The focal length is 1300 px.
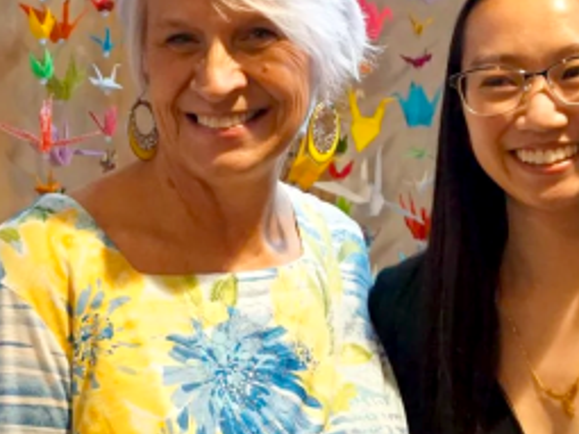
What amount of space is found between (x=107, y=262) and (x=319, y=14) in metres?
0.32

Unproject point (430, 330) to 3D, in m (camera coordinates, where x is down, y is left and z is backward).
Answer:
(0.12, -0.15, -1.39)

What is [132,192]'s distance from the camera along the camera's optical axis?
1312mm

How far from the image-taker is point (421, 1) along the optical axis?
8.26 ft

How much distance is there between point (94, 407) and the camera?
1.16m

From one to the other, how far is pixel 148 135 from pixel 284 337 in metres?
0.25

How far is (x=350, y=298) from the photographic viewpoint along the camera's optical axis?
142 cm

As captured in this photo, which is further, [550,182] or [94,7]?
[94,7]

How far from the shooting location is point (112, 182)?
4.32 feet

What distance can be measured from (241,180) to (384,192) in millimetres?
1323

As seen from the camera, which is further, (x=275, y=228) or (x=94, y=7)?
(x=94, y=7)

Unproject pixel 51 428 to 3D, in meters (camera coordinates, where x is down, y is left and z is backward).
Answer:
(0.19, 0.21, -1.15)

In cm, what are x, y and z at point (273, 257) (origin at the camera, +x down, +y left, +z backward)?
(4, 2, -136)

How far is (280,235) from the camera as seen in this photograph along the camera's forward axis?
139 cm

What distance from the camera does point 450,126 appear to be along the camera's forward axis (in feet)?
4.61

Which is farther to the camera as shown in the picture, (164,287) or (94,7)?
(94,7)

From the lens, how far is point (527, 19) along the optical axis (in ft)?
4.22

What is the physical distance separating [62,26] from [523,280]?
856mm

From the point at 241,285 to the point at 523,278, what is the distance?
32 cm

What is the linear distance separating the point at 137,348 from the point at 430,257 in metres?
0.38

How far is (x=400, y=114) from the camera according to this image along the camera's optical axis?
2560 millimetres
